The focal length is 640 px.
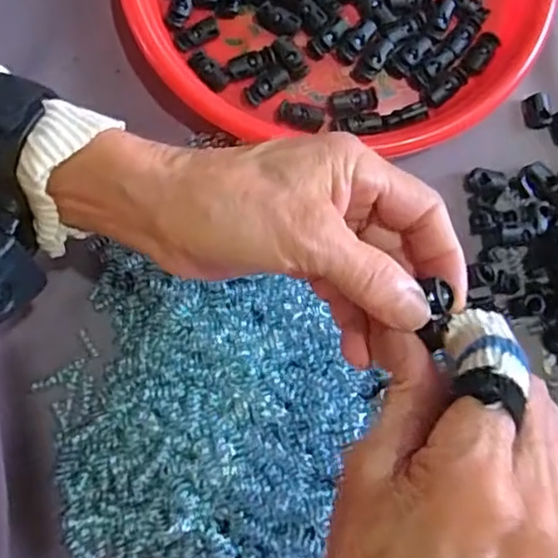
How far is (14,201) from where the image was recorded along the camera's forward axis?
0.837 ft

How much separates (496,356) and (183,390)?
17.1 centimetres

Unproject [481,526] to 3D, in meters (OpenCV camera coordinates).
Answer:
(0.056, 0.067, 0.193)

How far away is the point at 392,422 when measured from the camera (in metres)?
0.233

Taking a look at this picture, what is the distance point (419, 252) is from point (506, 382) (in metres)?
0.062

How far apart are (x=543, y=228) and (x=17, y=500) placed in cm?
32.1

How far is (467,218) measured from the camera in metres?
0.378

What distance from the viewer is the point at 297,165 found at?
232mm

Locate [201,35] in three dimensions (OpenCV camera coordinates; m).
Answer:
(-0.047, -0.147, 0.369)

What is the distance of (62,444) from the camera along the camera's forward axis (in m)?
0.350

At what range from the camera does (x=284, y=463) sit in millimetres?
333

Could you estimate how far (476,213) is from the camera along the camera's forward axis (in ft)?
1.225

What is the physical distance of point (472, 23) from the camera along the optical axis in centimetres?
37.3

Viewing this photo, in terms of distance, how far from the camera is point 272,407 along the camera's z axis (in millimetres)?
333

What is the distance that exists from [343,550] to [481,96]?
251 mm

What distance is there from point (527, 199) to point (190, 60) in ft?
0.703

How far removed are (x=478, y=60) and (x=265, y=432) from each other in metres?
0.245

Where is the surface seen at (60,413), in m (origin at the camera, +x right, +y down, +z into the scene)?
(-0.116, 0.069, 0.356)
